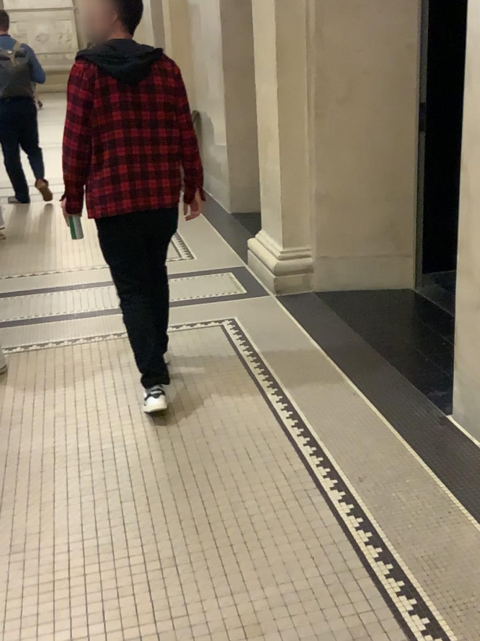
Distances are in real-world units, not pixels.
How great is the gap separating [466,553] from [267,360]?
166cm

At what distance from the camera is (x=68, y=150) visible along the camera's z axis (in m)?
3.17

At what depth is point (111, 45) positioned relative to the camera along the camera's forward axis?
10.1ft

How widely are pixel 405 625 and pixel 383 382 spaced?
5.09ft

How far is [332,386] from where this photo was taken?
11.5ft

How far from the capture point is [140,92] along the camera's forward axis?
3094 mm

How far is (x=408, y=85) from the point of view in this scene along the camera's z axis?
438cm

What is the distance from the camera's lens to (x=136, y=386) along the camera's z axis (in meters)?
3.60

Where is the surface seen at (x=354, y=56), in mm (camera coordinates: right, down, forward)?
(651, -1502, 4315)

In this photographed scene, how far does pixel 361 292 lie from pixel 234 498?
7.49ft

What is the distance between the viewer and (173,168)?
3.23 metres

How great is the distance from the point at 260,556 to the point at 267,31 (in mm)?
3130

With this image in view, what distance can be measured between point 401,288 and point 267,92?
1.44m

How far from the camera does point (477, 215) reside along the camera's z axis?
271 centimetres

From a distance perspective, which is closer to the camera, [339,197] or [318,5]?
[318,5]

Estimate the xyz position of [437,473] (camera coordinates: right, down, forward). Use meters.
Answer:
(0.71, 0.55, 2.77)

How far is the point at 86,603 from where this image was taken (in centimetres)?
224

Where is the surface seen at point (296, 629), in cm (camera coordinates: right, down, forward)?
(15, 82, 209)

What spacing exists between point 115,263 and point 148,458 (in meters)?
0.84

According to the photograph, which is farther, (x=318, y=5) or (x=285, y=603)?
(x=318, y=5)
